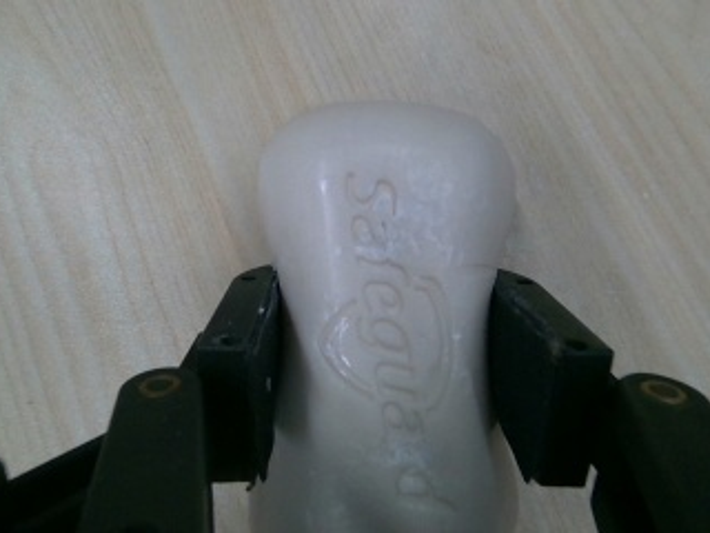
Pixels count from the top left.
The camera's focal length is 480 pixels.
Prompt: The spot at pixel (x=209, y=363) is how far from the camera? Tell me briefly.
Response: The depth is 6.6 centimeters.

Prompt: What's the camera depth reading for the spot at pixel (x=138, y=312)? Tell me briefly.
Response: About 11.0 centimeters.

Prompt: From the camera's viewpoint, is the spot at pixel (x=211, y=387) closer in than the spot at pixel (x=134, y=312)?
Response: yes

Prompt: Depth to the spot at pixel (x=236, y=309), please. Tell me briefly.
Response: Approximately 7.7 centimeters.

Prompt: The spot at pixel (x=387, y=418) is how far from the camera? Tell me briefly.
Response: Its depth is about 6.8 centimeters.

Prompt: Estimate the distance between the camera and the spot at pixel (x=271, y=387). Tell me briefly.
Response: The spot at pixel (x=271, y=387) sits about 7.8 centimeters away.

